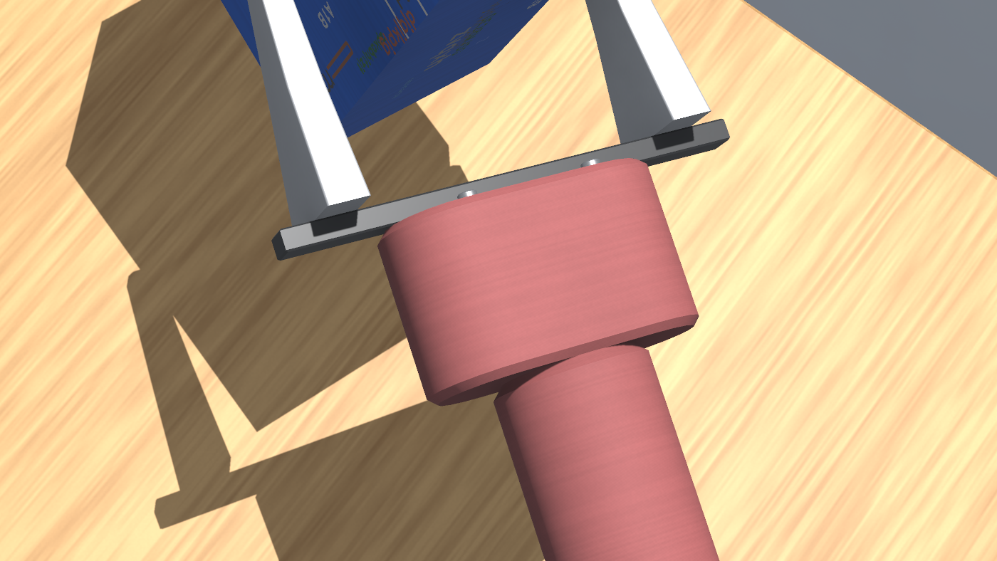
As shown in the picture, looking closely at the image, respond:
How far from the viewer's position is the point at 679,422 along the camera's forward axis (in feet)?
2.177

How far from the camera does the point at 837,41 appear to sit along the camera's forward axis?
1.152 metres

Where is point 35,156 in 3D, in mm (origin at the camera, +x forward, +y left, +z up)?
(669, 142, 38)

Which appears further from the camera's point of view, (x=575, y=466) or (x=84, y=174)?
(x=84, y=174)

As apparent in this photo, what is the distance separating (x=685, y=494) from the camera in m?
0.527

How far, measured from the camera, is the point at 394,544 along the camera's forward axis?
0.642m

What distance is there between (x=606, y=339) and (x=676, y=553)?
0.178 ft

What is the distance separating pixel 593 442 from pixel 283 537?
0.494 ft

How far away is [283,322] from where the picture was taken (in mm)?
660

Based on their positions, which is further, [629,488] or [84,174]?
[84,174]

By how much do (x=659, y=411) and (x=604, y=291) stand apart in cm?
3.2

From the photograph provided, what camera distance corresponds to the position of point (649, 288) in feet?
1.753

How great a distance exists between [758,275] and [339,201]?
205mm

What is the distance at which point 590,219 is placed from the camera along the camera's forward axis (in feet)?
1.751

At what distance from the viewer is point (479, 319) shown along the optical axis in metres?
0.520

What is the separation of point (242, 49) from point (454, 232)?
190 mm

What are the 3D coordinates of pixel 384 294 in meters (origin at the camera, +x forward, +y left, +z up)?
(0.667, 0.035, -0.004)

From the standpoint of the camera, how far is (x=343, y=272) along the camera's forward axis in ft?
2.190

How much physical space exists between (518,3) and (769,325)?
15.6 centimetres

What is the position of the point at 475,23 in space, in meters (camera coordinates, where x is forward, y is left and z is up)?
(0.568, 0.006, 0.067)
